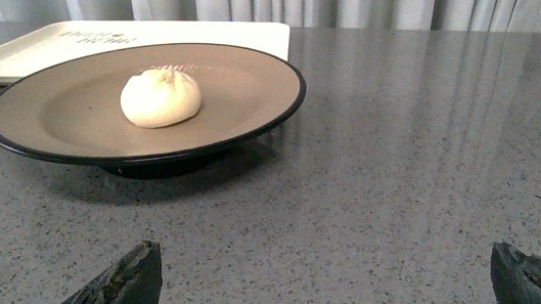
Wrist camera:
Measured at the fingertips, my distance to the cream-white bun is 22.2 centimetres.
The tan plate near (59, 116) lies to the gripper's left.
Measured along the approach axis, the fingertips are short of the tan plate near (59, 116) by 21.0 centimetres.
